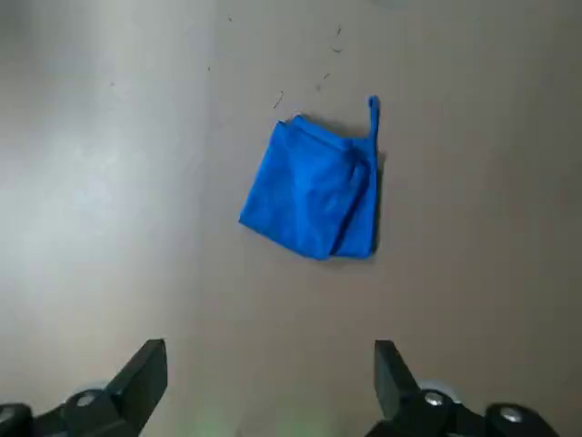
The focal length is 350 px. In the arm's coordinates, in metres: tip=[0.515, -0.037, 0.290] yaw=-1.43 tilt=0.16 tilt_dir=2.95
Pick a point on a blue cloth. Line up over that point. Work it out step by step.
Blue cloth: at (314, 189)
Going straight down, the gripper lands at: (297, 205)
Offset right in the picture ≈ 0.019 m
Offset up in the picture ≈ 0.021 m
Picture right, in the arm's axes = (cos(yaw), sin(yaw)) = (cos(-1.43), sin(-1.43)) = (0.140, -0.990)
Picture up, in the arm's axes = (-sin(yaw), cos(yaw)) = (0.990, 0.140)
Move = offset right * picture right + offset up * picture up = 0.019 * (0.140, -0.990) + 0.021 * (0.990, 0.140) = (0.023, -0.016) m
Goal = tip + move = (0.515, -0.037) + (0.023, -0.016) = (0.538, -0.053) m
Length of the move = sqrt(0.023^2 + (-0.016)^2) = 0.028 m
Lined up before moving (within 0.02 m)? 0.028 >= 0.02, so no
